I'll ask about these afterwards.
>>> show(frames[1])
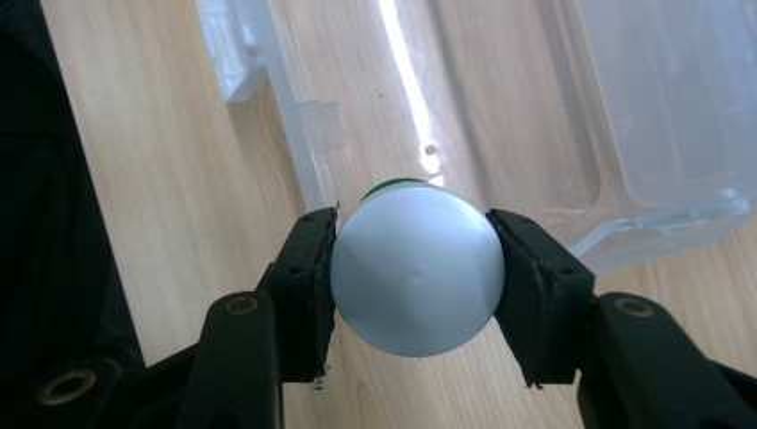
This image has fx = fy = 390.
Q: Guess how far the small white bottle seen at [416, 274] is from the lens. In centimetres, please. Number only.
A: 8.4
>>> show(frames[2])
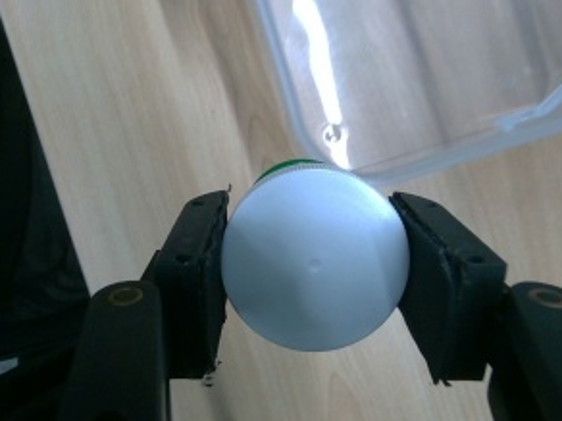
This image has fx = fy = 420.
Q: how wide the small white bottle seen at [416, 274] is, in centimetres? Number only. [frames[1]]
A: 3.9
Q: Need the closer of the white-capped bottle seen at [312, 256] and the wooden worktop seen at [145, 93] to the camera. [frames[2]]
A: white-capped bottle
